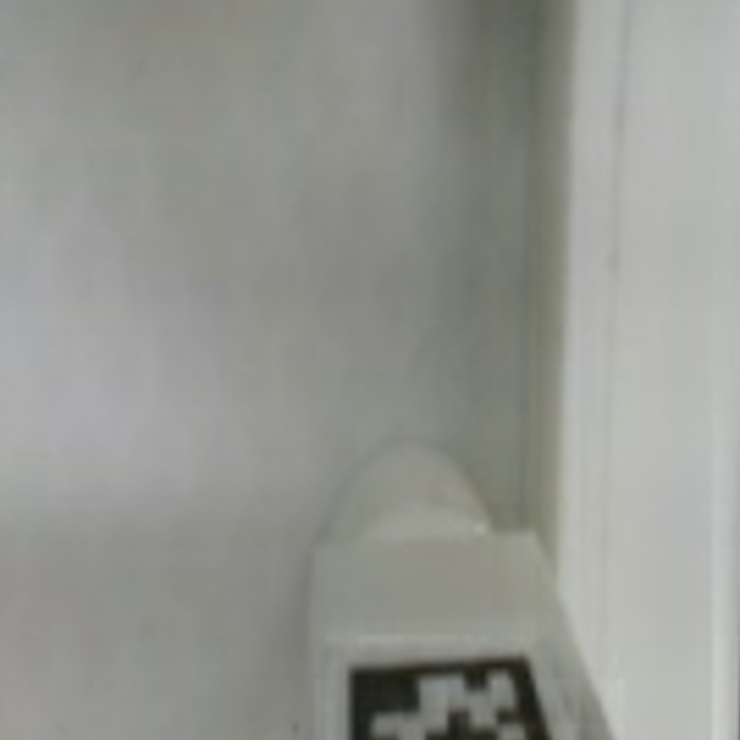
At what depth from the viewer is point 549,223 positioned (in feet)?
0.414

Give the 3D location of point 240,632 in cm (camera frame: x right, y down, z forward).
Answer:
(-2.2, 2.5, 14.5)

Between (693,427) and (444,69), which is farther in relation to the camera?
(444,69)

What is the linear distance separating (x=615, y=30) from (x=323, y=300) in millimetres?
52

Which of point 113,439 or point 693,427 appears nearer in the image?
point 693,427

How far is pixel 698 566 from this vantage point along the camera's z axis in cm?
11.8

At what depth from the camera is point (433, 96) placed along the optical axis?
13.9cm

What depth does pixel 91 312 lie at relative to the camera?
14.1cm

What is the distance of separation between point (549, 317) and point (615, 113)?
0.063ft

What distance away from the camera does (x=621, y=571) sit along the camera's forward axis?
0.388 ft

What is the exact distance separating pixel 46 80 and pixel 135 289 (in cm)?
2.2

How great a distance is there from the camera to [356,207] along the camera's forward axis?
140mm

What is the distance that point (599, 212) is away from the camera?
115 mm

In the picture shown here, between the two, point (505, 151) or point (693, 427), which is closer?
point (693, 427)

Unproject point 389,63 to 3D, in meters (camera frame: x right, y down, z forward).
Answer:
(0.003, -0.027, 0.139)

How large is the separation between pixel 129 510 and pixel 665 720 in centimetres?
8.5

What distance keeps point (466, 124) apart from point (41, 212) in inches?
2.63

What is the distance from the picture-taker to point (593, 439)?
11.8 centimetres

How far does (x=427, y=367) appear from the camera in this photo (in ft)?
0.467

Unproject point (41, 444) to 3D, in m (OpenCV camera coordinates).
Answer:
(-0.052, 0.007, 0.142)

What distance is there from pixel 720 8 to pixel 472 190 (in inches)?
1.63
